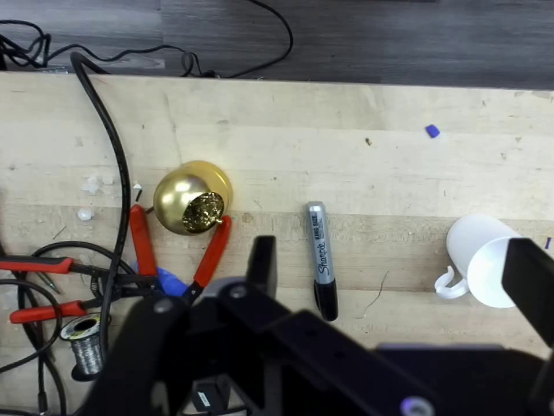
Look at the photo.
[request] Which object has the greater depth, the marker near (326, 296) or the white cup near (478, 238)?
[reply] the marker
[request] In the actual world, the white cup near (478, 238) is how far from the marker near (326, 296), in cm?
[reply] roughly 17.2 cm
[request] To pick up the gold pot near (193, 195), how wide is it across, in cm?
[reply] roughly 7.8 cm
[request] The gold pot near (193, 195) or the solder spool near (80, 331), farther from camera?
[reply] the solder spool
